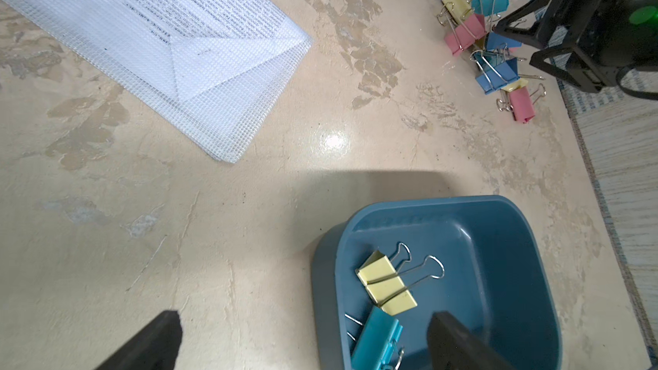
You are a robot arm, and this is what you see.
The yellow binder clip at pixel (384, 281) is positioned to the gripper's right.
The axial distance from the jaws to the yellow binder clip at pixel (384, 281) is 11 centimetres.
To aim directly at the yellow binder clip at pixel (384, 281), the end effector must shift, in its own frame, down.
